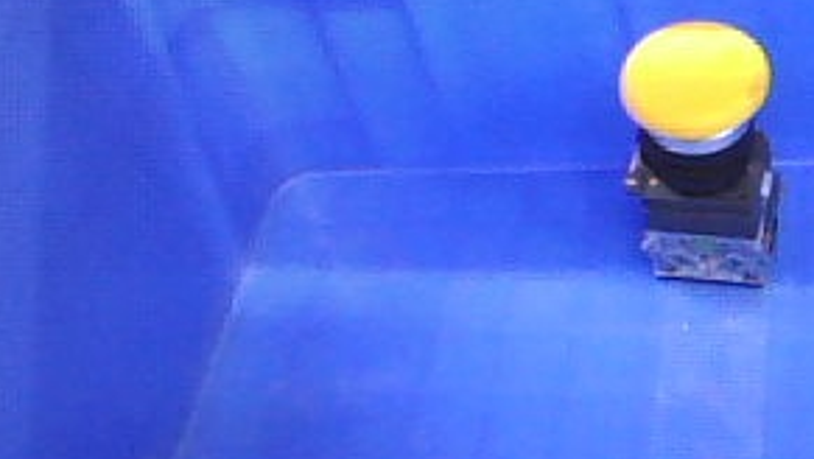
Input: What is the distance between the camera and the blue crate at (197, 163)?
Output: About 41.9cm
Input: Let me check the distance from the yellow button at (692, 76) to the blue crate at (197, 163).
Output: About 15.9cm
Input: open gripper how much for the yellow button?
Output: About 3.8cm
